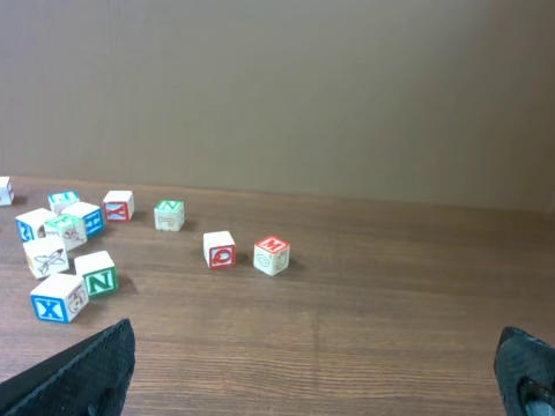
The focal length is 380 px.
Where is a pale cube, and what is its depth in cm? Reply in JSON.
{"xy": [60, 294], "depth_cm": 32.0}
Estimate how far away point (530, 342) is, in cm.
8.2
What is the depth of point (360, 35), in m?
0.539
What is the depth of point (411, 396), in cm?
30.2
